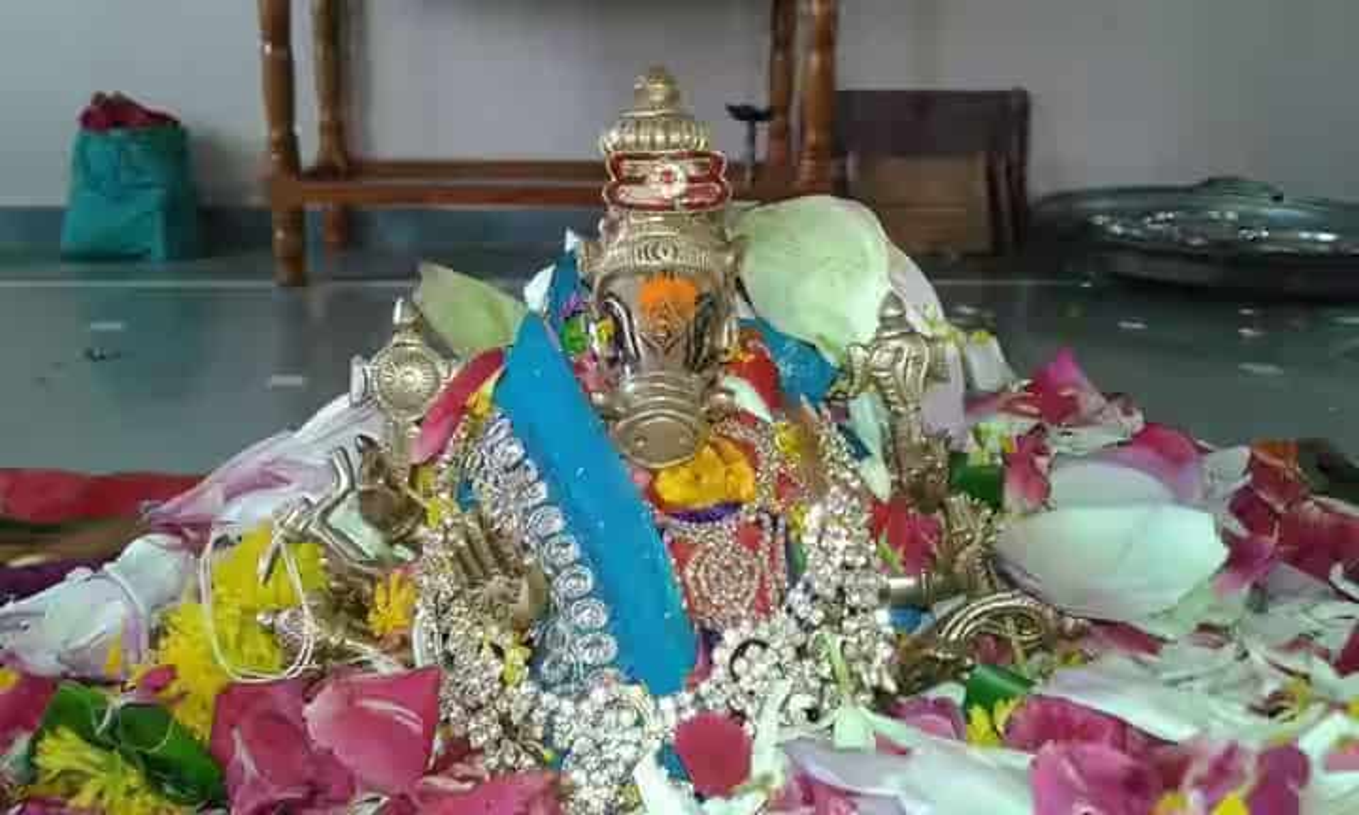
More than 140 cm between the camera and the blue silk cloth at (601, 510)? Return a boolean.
False
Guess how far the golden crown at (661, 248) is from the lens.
76.3 cm.
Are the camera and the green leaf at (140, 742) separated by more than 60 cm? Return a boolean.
True
